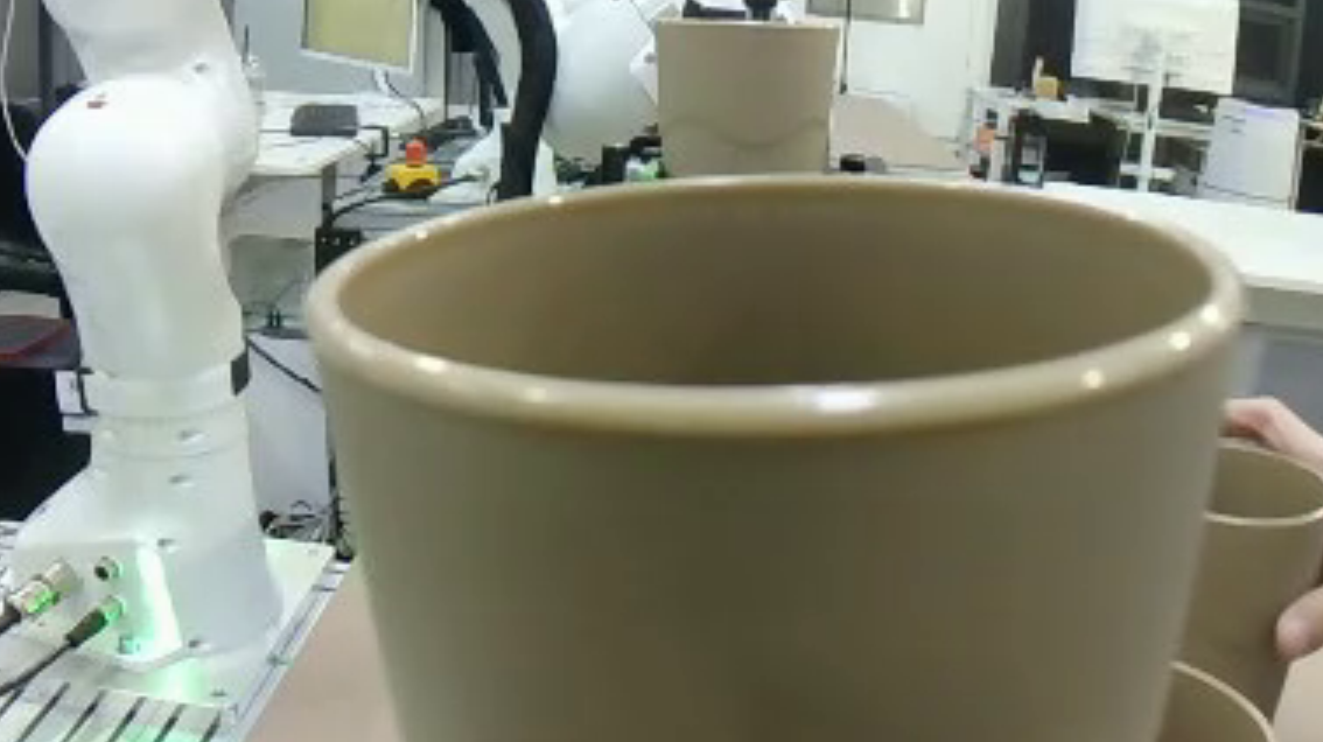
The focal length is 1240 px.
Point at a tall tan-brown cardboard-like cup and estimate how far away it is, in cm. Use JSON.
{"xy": [775, 533], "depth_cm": 8.2}
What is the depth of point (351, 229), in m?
2.435
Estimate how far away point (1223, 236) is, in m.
1.885
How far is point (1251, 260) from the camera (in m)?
1.733
